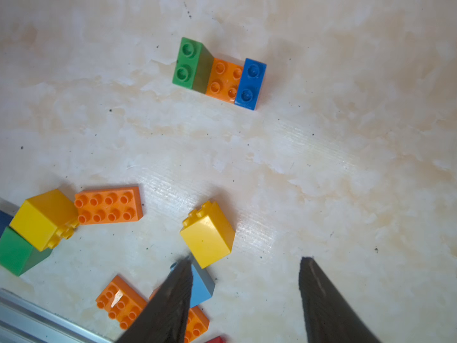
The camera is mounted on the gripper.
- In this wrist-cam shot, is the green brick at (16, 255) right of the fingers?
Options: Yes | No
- No
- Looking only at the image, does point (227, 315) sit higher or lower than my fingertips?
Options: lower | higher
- lower
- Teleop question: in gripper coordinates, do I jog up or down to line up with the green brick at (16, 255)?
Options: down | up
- down
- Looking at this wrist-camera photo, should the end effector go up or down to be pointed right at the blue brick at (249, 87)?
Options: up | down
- up
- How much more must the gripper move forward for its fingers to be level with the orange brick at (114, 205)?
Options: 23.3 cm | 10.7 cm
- 10.7 cm
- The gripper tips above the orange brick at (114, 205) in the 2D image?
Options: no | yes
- no
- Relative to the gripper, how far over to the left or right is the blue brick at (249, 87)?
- 0.3 cm right
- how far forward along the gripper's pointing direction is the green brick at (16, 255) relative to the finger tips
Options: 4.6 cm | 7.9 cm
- 7.9 cm
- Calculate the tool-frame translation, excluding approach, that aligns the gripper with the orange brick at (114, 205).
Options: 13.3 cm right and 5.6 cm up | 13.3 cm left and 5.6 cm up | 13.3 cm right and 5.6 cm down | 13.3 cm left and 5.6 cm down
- 13.3 cm left and 5.6 cm down
